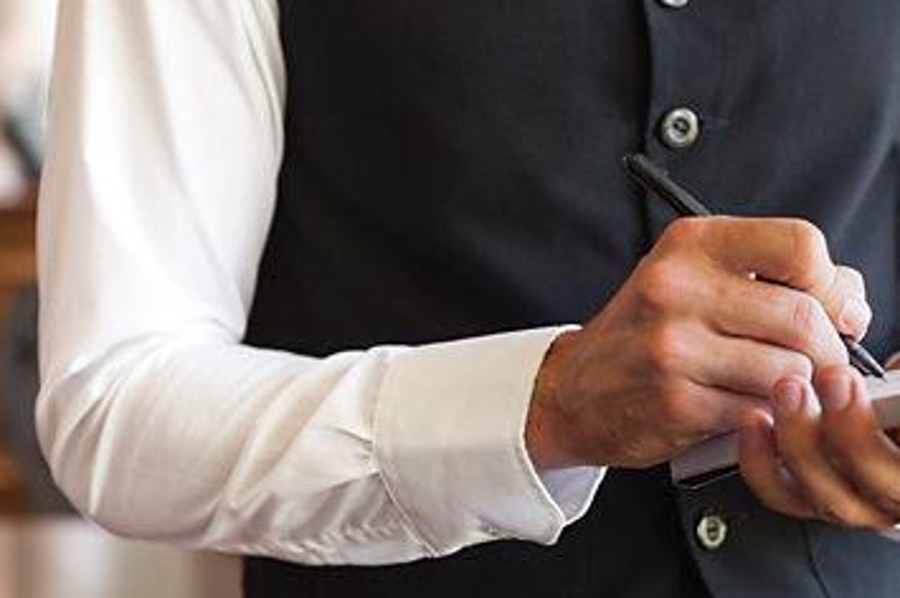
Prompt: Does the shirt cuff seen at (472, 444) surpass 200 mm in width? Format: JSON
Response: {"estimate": false}

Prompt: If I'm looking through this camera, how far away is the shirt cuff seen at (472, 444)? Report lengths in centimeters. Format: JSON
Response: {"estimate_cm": 55.4}

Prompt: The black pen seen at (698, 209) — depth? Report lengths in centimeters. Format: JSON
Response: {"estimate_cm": 55.1}

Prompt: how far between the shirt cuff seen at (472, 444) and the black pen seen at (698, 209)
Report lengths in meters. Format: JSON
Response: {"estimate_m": 0.107}

